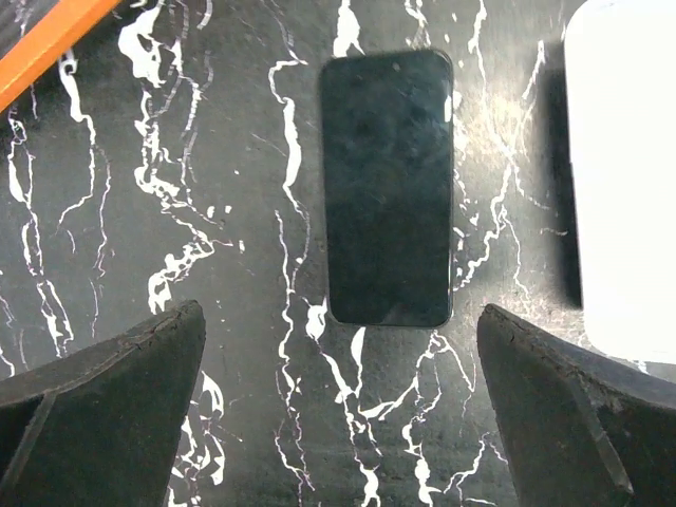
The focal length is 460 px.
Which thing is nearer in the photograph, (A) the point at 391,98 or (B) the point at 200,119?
(A) the point at 391,98

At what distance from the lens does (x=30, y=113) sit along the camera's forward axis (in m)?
0.298

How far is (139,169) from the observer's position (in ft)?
0.935

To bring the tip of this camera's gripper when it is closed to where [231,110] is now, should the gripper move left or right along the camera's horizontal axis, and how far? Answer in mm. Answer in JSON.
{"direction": "left", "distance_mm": 62}

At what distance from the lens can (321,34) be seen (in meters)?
0.247

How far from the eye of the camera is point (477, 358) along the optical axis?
9.98 inches

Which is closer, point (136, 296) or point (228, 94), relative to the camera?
point (228, 94)

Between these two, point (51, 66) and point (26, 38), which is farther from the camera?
point (51, 66)

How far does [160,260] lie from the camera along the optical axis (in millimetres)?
292

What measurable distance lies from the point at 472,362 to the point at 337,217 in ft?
0.367

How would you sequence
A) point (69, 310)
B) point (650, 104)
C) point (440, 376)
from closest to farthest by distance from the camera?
1. point (650, 104)
2. point (440, 376)
3. point (69, 310)

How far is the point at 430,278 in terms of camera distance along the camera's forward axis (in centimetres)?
25.3

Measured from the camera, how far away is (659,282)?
19.0 cm

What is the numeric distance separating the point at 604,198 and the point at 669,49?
60 mm

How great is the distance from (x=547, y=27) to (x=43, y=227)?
0.327m

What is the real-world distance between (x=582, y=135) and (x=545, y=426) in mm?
139

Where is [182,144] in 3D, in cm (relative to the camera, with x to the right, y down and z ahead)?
(-9.3, -6.6, 27.6)

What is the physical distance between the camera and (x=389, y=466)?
276 mm

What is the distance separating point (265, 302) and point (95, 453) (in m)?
0.193

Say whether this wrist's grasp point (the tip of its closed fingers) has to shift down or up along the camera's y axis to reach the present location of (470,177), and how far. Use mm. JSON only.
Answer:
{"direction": "up", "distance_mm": 59}

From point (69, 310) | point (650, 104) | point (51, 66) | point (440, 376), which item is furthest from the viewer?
point (69, 310)

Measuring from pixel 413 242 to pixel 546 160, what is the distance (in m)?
0.080

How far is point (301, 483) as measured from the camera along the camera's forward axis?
0.961 ft

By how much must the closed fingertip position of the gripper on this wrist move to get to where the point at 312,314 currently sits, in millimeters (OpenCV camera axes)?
(-16, 17, 124)

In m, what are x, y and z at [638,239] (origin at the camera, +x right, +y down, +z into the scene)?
(0.128, -0.006, 0.190)

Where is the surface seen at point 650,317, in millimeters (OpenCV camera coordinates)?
(136, 28, 194)

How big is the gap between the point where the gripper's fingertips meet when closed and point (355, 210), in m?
0.116
